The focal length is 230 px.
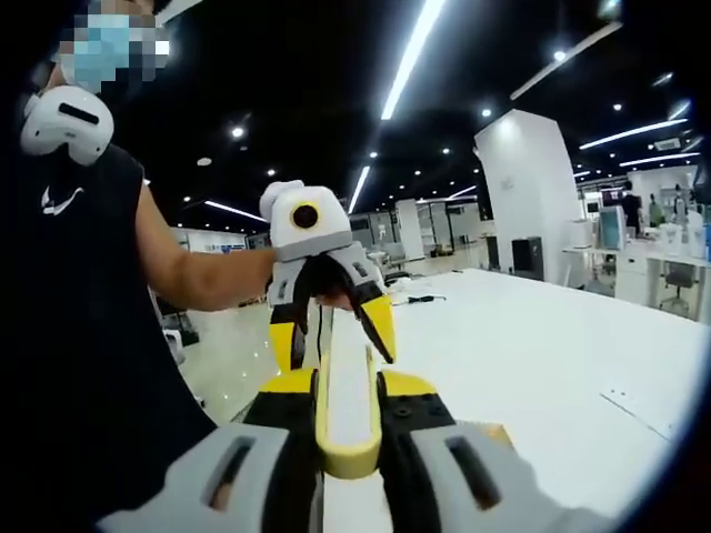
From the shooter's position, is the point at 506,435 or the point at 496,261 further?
the point at 496,261

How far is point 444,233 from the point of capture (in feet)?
17.106

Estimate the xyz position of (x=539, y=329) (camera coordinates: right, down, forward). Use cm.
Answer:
(63.7, 20.6, 58.6)

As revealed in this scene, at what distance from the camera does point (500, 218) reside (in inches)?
111.37

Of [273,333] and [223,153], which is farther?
[223,153]

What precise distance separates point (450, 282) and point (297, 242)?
151.2 centimetres

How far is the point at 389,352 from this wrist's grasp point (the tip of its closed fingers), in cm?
2.8

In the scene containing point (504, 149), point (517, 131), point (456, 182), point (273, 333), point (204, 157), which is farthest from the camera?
point (456, 182)

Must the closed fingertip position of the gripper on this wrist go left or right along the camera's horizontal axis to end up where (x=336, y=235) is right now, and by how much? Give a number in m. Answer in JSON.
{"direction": "left", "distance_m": 0.026}

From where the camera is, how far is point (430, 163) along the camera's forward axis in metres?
4.188

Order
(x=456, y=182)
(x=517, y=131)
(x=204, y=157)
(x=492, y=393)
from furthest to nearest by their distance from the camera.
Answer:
(x=456, y=182)
(x=204, y=157)
(x=517, y=131)
(x=492, y=393)

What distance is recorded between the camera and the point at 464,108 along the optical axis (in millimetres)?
2331

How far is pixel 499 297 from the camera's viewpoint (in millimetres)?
1001

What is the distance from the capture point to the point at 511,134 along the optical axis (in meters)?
2.108

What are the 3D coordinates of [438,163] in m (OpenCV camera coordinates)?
(1.759, -2.138, 4.200)

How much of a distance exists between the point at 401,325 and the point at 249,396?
170.7 cm

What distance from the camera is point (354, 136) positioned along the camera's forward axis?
3.050m

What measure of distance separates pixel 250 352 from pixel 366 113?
3494mm

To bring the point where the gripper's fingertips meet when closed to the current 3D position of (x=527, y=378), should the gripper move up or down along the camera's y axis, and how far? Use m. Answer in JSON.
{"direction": "down", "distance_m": 0.209}

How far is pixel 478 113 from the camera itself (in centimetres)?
242.2

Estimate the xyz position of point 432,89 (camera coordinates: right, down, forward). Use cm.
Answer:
(94.3, -209.4, 201.4)

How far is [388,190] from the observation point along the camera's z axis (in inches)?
200.22

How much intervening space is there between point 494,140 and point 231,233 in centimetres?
594.7

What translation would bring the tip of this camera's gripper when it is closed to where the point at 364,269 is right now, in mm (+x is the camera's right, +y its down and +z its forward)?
(0, -55, 79)

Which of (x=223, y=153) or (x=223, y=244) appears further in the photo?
(x=223, y=244)

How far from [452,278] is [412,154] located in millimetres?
3094

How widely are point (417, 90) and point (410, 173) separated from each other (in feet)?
8.466
